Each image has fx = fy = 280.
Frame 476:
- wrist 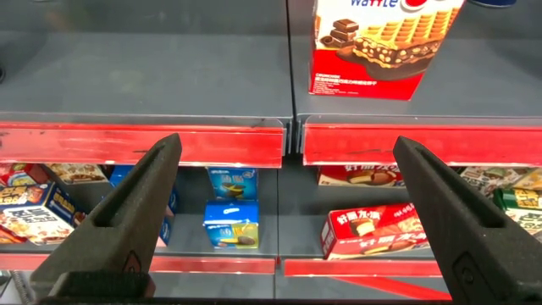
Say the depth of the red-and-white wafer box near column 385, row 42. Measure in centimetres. 21.5 centimeters.
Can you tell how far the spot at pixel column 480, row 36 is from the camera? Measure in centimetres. 32.3 centimeters.
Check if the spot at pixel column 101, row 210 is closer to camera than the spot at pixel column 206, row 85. Yep.
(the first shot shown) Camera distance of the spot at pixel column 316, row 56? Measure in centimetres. 23.0 centimeters.
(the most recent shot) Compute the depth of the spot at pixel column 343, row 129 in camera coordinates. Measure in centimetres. 24.6 centimeters.
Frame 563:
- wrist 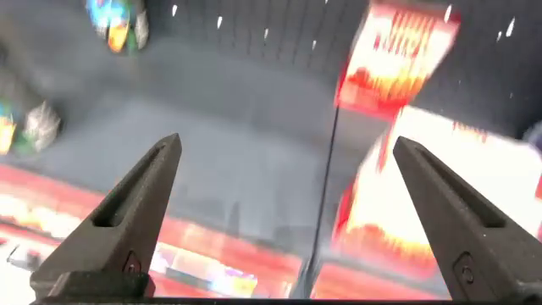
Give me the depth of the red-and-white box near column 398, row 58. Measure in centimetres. 38.2 centimeters.
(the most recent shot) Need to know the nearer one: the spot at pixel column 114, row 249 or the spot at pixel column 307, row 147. The spot at pixel column 114, row 249.
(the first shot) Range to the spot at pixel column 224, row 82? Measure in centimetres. 28.1 centimeters.
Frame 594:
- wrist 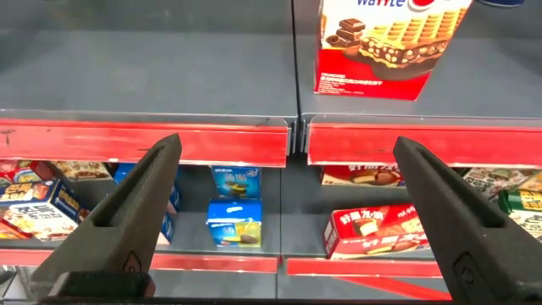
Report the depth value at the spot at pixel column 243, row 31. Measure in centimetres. 33.2 centimeters.
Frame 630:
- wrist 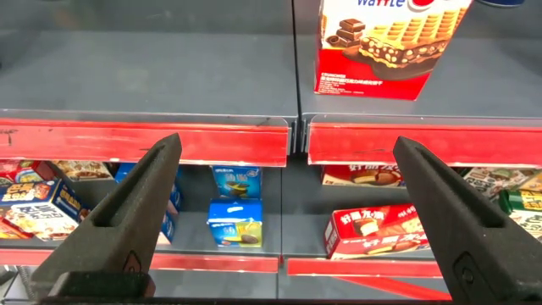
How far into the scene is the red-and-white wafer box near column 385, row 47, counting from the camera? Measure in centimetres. 21.8 centimeters.
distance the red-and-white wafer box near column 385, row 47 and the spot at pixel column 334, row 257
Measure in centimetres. 44.7 centimeters.
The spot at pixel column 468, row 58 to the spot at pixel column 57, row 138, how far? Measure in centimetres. 42.9 centimeters.
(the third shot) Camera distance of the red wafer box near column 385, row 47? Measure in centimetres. 21.8 centimeters.
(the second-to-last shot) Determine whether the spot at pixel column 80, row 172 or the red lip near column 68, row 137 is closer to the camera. The red lip near column 68, row 137.
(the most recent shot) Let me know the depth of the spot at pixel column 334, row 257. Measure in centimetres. 55.2 centimeters.
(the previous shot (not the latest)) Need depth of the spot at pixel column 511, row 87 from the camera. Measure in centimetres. 26.9 centimeters.
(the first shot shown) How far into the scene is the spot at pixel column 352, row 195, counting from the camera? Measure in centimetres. 64.7 centimeters.
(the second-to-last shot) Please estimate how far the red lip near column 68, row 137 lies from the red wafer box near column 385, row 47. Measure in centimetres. 29.4 centimeters.
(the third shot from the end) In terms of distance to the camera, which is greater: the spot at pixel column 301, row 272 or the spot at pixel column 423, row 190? The spot at pixel column 301, row 272.
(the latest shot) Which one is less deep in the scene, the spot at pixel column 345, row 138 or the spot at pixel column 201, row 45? The spot at pixel column 345, row 138.
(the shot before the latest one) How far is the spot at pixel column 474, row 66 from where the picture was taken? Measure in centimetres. 28.8 centimeters.
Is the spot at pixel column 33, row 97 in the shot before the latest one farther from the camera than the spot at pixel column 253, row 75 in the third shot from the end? Nope.
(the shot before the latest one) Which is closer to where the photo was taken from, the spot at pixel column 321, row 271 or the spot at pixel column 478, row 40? The spot at pixel column 478, row 40.
